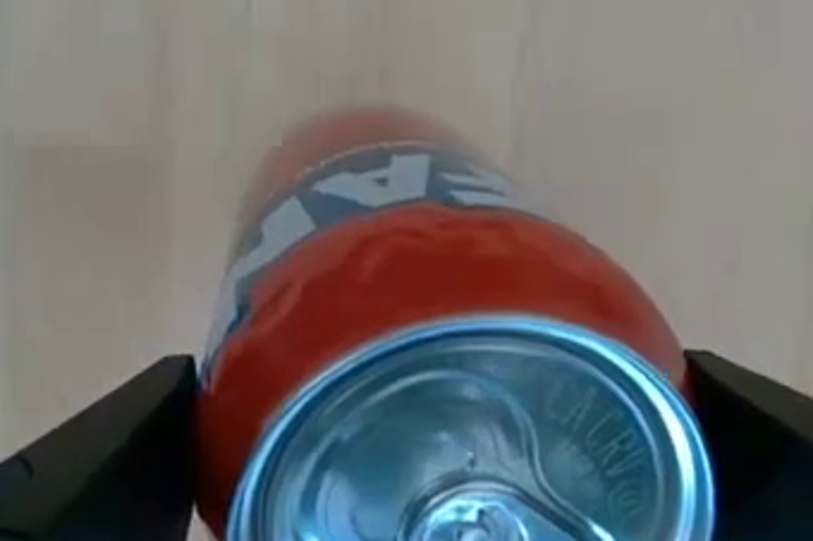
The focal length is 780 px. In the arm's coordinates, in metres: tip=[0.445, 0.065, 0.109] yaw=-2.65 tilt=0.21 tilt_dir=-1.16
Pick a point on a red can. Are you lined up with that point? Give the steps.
Red can: pixel (431, 415)
Spot straight below the gripper: (433, 403)
Error right in the image ≈ -0.003 m
Error up in the image ≈ 0.006 m
Image right, in the arm's axes = (cos(yaw), sin(yaw)) = (cos(-2.65), sin(-2.65)) = (-0.882, -0.472)
Image up, in the arm's axes = (-sin(yaw), cos(yaw)) = (0.472, -0.882)
Move = error right × image right + error up × image up = -0.003 × (-0.882, -0.472) + 0.006 × (0.472, -0.882) = (0.005, -0.004) m
New position = tip + move = (0.445, 0.065) + (0.005, -0.004) = (0.450, 0.061) m
Distance to move = √(0.005² + (-0.004)²) = 0.006 m
Lined up (within 0.02 m)? 0.006 < 0.02, so yes
